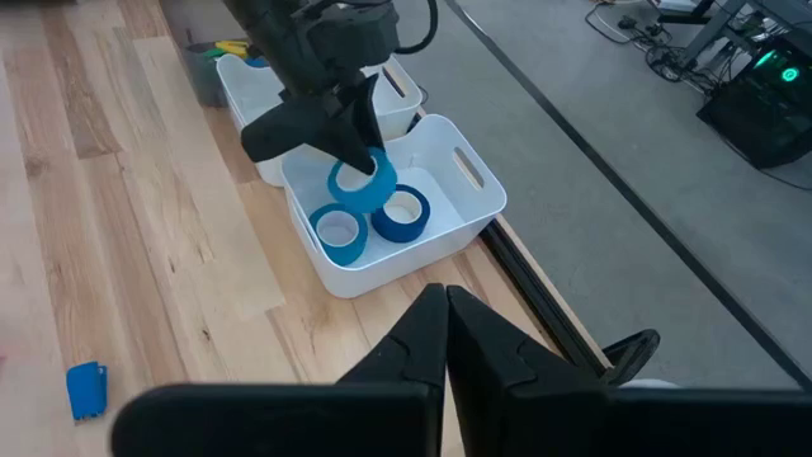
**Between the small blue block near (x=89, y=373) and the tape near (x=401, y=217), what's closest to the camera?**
the small blue block

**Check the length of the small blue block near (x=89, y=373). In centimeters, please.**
approximately 3.9 centimeters

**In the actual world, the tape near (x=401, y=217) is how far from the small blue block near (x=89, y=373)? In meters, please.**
approximately 0.297 meters

